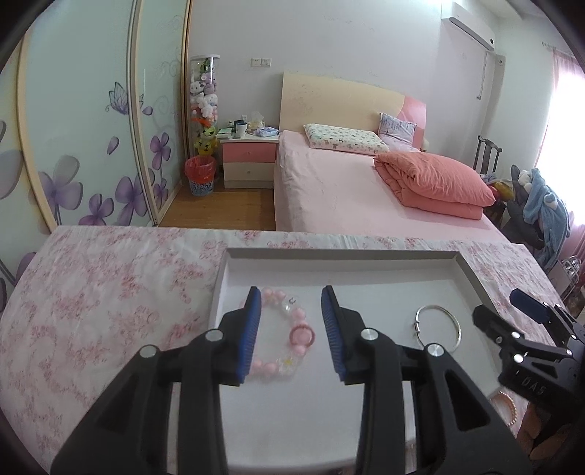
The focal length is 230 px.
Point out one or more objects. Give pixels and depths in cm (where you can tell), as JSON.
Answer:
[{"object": "pink bead bracelet", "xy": [298, 334]}, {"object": "shallow white tray", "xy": [469, 275], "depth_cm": 24.3}, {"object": "thin silver bangle", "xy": [439, 327]}]

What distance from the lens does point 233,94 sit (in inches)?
64.72

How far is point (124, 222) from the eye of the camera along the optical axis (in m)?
1.02

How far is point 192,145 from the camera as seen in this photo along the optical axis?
174.7 cm

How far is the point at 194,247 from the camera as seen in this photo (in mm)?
274

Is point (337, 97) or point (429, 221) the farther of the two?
point (337, 97)

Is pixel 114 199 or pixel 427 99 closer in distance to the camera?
pixel 114 199

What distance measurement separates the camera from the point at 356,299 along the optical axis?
23.4cm

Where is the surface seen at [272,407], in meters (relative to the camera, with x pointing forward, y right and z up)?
(0.142, -0.015, -0.135)

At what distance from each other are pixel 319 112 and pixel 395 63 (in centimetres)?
96.9

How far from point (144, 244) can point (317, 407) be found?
288 millimetres

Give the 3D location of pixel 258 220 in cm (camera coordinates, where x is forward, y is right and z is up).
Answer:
(157.0, -23.1, 13.1)

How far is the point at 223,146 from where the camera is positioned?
163.1cm

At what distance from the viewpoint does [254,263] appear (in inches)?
9.52

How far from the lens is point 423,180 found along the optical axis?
94.8 cm

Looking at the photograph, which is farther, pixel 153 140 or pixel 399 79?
pixel 399 79

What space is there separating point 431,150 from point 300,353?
2.76 meters

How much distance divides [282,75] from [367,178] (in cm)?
122.5
